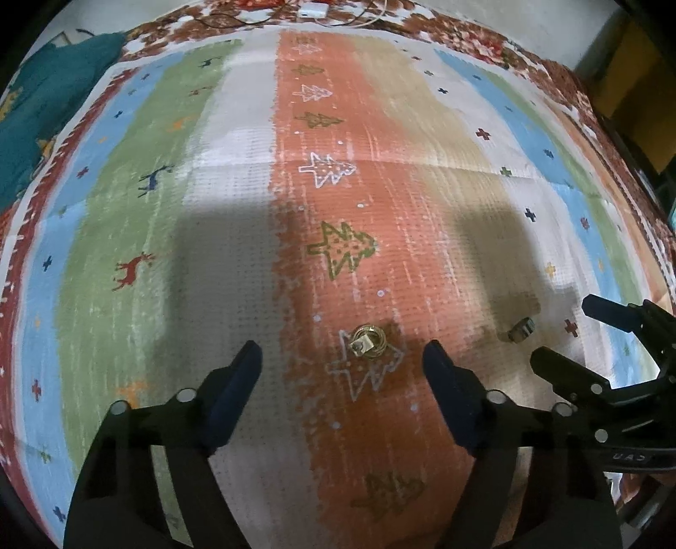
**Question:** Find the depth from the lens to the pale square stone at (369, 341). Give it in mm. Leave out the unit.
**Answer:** 140

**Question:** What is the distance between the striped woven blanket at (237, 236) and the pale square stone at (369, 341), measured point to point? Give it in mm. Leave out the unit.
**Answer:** 102

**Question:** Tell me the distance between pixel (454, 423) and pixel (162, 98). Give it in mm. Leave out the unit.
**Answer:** 413

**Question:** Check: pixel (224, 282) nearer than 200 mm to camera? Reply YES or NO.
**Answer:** YES.

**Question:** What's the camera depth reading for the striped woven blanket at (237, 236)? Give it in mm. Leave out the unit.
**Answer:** 153

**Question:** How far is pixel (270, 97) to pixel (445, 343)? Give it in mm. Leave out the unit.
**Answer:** 278

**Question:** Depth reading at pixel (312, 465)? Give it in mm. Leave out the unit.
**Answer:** 109

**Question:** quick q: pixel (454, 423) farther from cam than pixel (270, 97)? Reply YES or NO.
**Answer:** NO.

